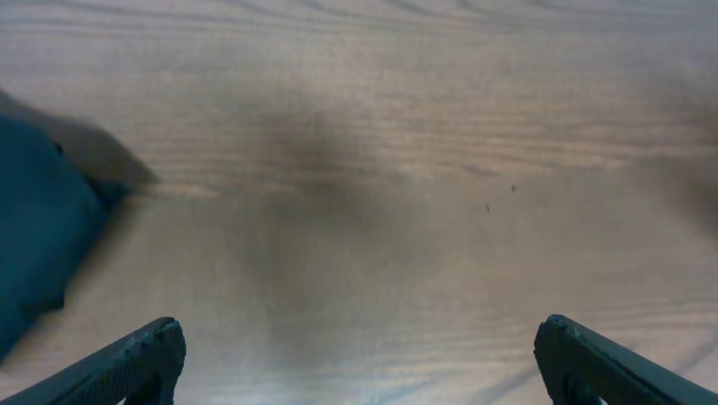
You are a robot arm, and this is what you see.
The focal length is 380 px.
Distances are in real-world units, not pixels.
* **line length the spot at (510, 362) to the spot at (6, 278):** 0.37 m.
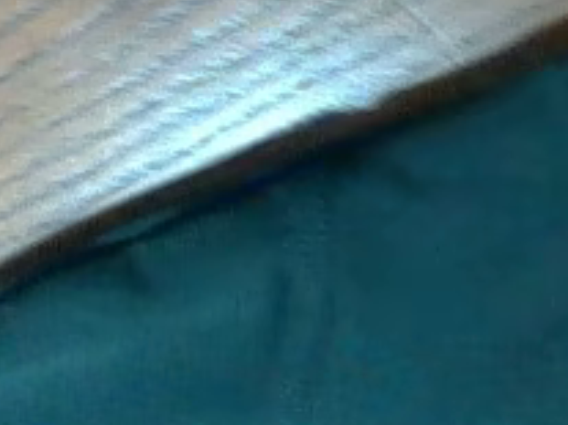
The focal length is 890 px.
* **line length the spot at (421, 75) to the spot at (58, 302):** 0.08 m.
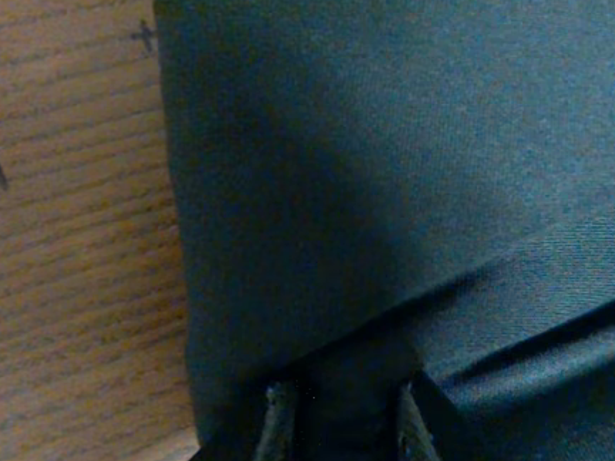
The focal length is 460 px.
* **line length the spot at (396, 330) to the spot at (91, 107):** 0.07 m.
